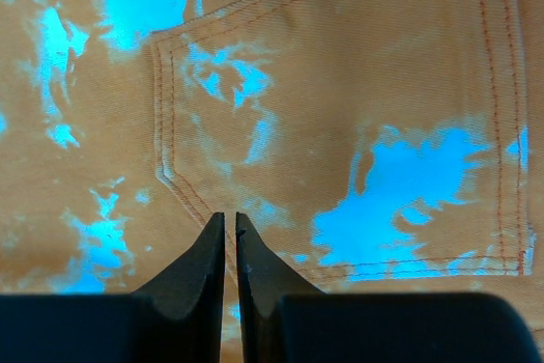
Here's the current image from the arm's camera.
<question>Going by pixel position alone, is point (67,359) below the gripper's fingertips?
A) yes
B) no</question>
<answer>A) yes</answer>
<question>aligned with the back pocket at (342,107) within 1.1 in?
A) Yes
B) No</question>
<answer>B) No</answer>
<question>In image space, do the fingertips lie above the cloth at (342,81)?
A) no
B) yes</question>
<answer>A) no</answer>
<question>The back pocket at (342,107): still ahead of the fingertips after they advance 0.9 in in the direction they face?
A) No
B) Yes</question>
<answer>B) Yes</answer>
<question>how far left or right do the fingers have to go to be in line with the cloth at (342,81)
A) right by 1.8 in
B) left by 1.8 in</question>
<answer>A) right by 1.8 in</answer>
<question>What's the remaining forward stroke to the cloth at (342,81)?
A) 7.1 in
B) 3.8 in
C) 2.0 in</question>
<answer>C) 2.0 in</answer>
